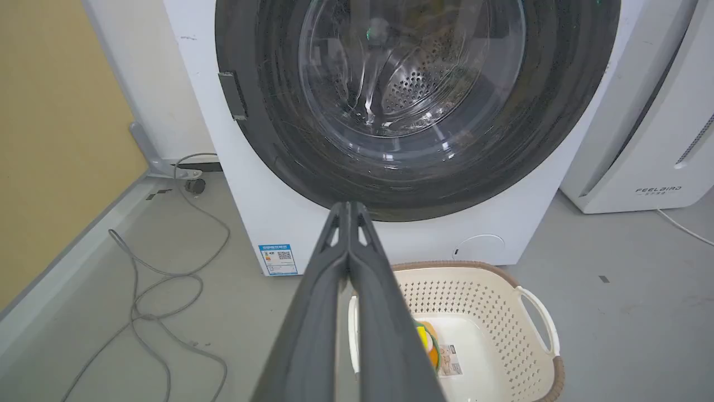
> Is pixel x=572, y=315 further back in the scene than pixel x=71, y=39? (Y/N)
N
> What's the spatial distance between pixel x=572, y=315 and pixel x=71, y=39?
141.4 cm
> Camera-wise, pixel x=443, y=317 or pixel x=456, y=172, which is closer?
Pixel x=456, y=172
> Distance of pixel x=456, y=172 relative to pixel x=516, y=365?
34.4 cm
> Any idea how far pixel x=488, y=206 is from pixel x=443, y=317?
25.6 cm
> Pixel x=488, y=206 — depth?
52.5 cm
